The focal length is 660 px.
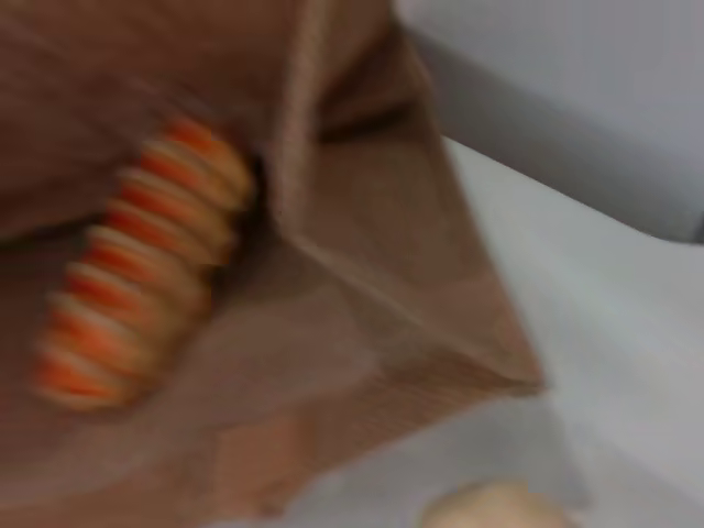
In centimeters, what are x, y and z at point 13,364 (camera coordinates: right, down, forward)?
(-16.9, 4.9, 33.0)

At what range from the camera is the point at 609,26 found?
0.291 m

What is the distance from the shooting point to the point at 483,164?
37.9cm

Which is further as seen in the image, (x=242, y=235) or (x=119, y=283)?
(x=242, y=235)

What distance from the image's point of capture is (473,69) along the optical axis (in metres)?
0.366

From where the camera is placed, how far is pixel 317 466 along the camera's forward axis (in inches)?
9.67

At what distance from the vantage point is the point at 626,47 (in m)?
0.293

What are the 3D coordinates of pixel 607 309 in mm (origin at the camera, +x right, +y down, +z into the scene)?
(117, 21, 316)

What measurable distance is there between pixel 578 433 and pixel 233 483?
0.473 feet

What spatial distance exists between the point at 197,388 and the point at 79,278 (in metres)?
0.069

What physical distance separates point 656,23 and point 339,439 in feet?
0.688

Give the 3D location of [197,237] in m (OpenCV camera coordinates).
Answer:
(-0.074, -0.013, 0.304)

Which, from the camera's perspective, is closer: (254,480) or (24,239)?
(254,480)

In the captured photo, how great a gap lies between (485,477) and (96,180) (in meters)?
0.238

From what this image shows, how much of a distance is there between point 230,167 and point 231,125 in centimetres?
2.6

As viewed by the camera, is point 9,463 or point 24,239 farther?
point 24,239

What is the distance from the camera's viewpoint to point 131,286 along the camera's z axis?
285 millimetres

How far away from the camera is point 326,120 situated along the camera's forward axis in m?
0.340

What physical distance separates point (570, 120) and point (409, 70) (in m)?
0.086

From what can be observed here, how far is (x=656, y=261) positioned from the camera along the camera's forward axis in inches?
12.91

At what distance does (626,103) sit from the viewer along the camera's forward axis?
1.027 ft
